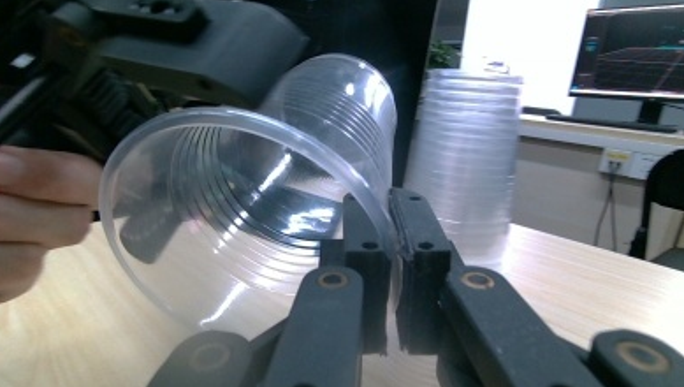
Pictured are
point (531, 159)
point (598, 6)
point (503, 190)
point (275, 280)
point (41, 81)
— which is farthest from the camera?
point (598, 6)

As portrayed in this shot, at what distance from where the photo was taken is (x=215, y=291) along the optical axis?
152 millimetres

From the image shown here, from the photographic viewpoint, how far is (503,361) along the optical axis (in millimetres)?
51

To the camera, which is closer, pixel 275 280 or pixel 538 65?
pixel 275 280

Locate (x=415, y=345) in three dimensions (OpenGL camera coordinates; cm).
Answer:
(1.6, -3.2, -8.1)

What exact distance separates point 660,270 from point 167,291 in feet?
1.672

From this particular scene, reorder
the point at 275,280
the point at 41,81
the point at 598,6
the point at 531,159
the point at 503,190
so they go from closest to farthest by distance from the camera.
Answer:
1. the point at 41,81
2. the point at 275,280
3. the point at 503,190
4. the point at 531,159
5. the point at 598,6

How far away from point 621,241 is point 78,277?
1.520 m

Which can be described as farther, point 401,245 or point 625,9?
point 625,9

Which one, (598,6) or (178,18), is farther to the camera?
(598,6)

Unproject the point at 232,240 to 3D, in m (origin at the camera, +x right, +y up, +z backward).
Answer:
(-0.046, -0.020, -0.162)

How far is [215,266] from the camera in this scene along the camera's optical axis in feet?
0.511

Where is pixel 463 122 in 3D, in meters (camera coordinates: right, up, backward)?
(0.060, 0.035, -0.189)

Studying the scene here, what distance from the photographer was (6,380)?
21.8 cm

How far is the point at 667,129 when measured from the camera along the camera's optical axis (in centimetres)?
135.4

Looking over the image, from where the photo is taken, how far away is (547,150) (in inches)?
55.81

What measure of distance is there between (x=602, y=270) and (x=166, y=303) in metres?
0.444

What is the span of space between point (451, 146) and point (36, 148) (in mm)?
172

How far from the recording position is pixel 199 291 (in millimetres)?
147

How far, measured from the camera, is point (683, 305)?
0.349 meters

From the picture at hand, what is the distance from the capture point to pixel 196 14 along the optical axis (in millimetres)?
78

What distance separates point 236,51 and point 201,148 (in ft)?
0.229

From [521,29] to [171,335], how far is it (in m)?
2.117
